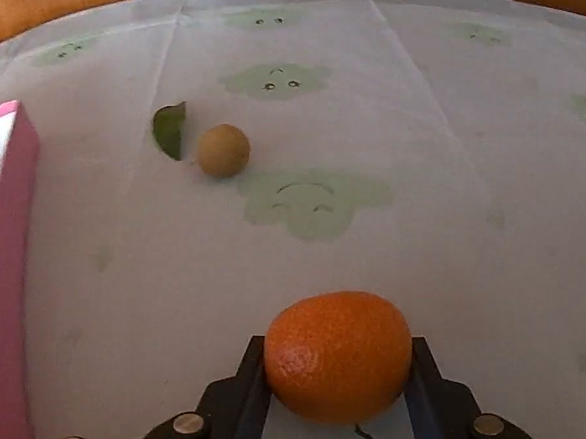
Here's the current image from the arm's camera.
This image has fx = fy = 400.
Does the right half of the photo contain more or less of the green leaf at column 167, row 126 than the left half? -> less
Suppose a camera move to centre the green leaf at column 167, row 126 is too small. Which side of centre will the green leaf at column 167, row 126 still be on, right or left? -> left
